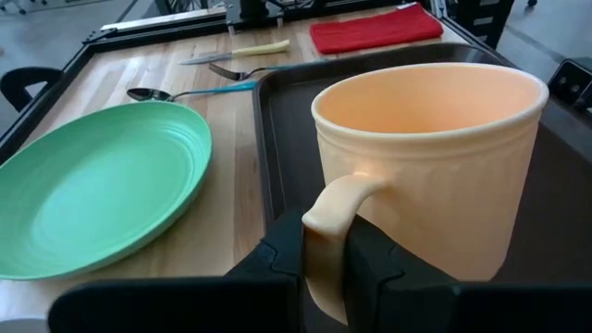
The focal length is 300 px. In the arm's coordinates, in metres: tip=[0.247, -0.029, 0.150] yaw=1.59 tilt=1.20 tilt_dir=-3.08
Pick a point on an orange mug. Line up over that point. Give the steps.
Orange mug: at (430, 158)
Spot straight below the gripper: (325, 221)
Error right in the picture ≈ 0.034 m
Error up in the picture ≈ 0.002 m
Picture right, in the arm's axes = (cos(yaw), sin(yaw)) = (cos(1.59), sin(1.59)) = (-0.019, 1.000)
Picture up, in the arm's axes = (-sin(yaw), cos(yaw)) = (-1.000, -0.019)
Move = error right · picture right + error up · picture up = 0.034 · (-0.019, 1.000) + 0.002 · (-1.000, -0.019) = (-0.003, 0.034) m
Target = tip + move = (0.247, -0.029) + (-0.003, 0.034) = (0.244, 0.005) m
Length of the move = √((-0.003)² + 0.034²) = 0.034 m
Lined up already (within 0.02 m)? 0.034 ≥ 0.02, so no
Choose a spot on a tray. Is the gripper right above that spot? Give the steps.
Tray: at (277, 102)
Spot straight below the gripper: (325, 221)
Error right in the picture ≈ -0.059 m
Error up in the picture ≈ 0.333 m
Picture right, in the arm's axes = (cos(yaw), sin(yaw)) = (cos(1.59), sin(1.59)) = (-0.019, 1.000)
Picture up, in the arm's axes = (-sin(yaw), cos(yaw)) = (-1.000, -0.019)
Move = error right · picture right + error up · picture up = -0.059 · (-0.019, 1.000) + 0.333 · (-1.000, -0.019) = (-0.332, -0.065) m
Target = tip + move = (0.247, -0.029) + (-0.332, -0.065) = (-0.085, -0.094) m
Length of the move = √((-0.332)² + (-0.065)²) = 0.338 m
Lined up (within 0.02 m)? 0.338 ≥ 0.02, so no
